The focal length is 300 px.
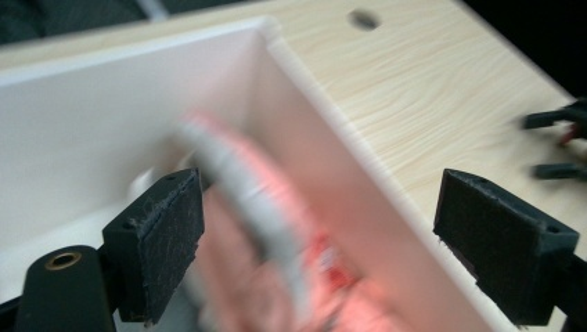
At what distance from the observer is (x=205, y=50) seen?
0.179 metres

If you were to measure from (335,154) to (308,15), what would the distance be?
33.8cm

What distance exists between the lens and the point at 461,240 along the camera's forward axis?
86mm

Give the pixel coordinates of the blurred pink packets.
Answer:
[277, 228]

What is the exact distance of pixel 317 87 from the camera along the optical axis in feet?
1.240

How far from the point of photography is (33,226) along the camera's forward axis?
217 millimetres

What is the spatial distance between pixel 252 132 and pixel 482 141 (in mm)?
323

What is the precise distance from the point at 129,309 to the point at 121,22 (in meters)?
1.446

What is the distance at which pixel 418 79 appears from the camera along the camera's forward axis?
435 mm

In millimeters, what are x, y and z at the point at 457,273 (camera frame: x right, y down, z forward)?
(86, 56, 156)

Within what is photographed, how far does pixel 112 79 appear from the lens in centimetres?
16.4

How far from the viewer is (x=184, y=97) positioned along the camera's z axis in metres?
0.203

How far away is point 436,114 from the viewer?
407 millimetres

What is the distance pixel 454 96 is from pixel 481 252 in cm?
42.2

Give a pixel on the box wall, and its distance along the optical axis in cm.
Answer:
(104, 118), 18.2 cm

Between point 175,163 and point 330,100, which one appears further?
point 330,100

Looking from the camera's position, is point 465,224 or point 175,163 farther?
point 175,163

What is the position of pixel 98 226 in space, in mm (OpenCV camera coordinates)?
(-156, 48, 240)
